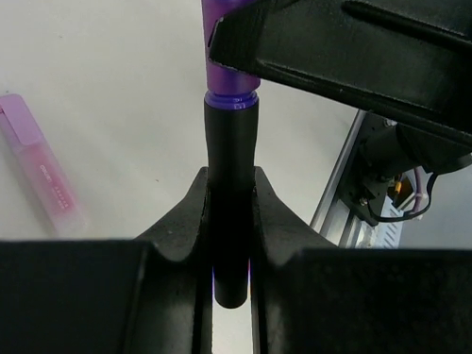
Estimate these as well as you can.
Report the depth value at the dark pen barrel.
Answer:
The depth at the dark pen barrel is 10.6 centimeters.
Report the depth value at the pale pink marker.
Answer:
The depth at the pale pink marker is 26.7 centimeters.
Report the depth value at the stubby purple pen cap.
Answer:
The depth at the stubby purple pen cap is 9.6 centimeters.
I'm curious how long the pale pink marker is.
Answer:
A ruler laid along the pale pink marker would read about 11.1 centimeters.
